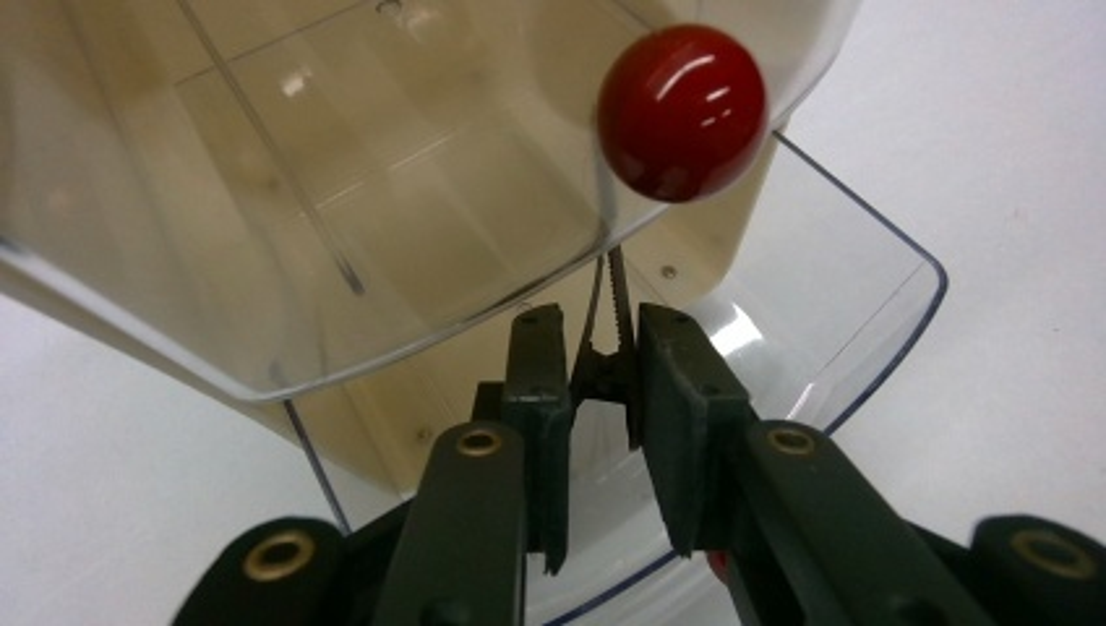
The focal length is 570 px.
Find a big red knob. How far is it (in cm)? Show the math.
Position in the image: (682, 110)
Endpoints: (596, 113), (768, 113)
Apparent span = 768 - 596 = 172 px
Physical span ~ 1.8 cm
Depth = focal length * physical span / apparent span = 570 * 1.8 / 172 = 6.0 cm
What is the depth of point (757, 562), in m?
0.069
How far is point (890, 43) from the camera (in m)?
0.267
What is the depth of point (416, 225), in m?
0.205
